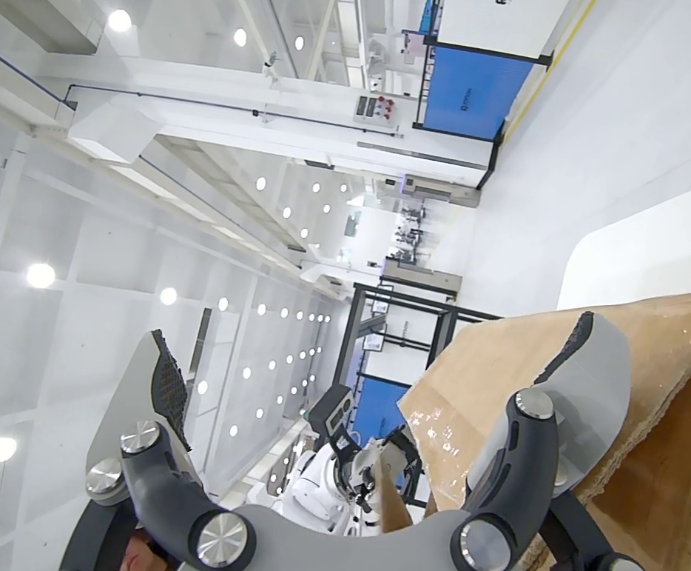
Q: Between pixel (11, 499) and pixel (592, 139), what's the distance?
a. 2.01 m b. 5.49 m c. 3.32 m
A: b
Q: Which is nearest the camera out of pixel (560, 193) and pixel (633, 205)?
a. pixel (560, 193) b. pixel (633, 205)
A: b
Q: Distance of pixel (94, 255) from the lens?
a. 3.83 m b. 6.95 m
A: a
